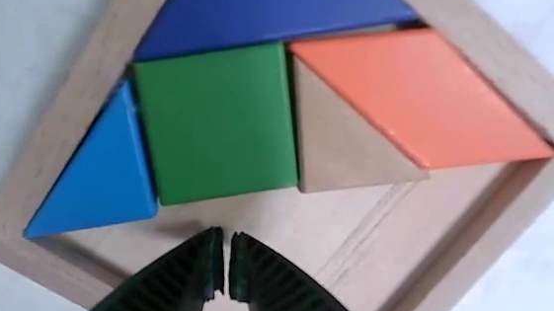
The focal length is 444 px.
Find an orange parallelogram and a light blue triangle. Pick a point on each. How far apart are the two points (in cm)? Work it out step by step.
Orange parallelogram: pixel (416, 100), depth ≈ 11.4 cm
Light blue triangle: pixel (95, 179), depth ≈ 11.4 cm
Difference across the image ≈ 8.4 cm
Depth difference = 11.4 - 11.4 = 0.0 cm
Distance = √(difference across the image² + depth difference²) = √(8.4² + 0.0²) = 8.4 cm
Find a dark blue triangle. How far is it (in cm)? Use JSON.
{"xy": [268, 1], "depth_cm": 10.5}
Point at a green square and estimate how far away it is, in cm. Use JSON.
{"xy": [215, 119], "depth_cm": 11.1}
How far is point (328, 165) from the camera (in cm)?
11.7
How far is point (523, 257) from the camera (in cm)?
13.9
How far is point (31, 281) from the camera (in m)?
0.129
